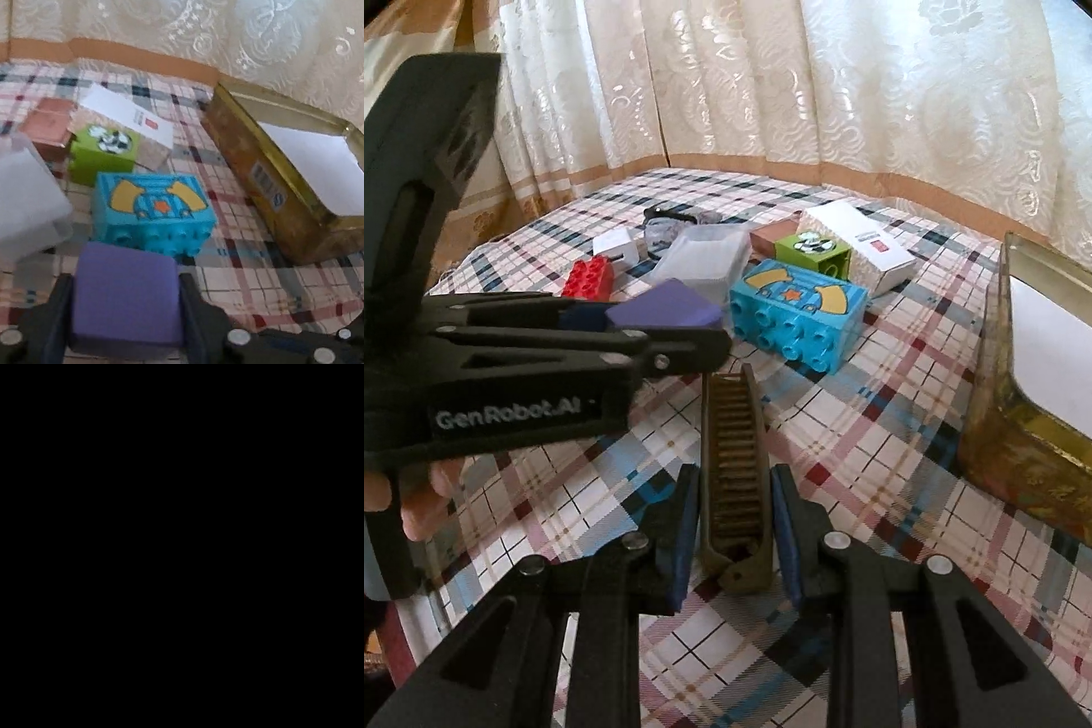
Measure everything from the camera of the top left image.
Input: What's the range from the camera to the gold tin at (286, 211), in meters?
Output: 0.210 meters
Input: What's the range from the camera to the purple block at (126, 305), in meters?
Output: 0.090 meters
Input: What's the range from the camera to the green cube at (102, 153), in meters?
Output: 0.178 meters
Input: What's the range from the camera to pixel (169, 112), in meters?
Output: 0.318 meters
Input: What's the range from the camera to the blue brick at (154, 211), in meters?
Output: 0.153 meters
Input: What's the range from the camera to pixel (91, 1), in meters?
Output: 0.309 meters
